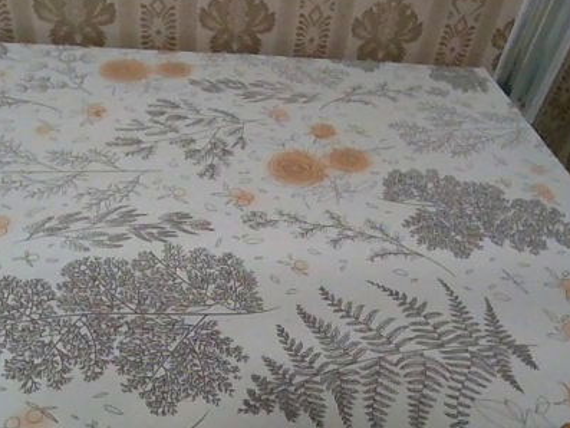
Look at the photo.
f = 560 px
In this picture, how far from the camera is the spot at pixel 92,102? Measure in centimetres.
approx. 42.5 cm
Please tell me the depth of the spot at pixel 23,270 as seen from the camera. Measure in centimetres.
approx. 29.3 cm
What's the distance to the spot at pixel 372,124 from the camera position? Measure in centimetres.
approx. 45.5 cm
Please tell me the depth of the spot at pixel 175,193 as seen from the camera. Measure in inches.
approx. 14.1 in
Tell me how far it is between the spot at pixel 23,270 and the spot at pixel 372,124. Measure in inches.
approx. 11.2 in
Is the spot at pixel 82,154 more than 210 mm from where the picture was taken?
yes
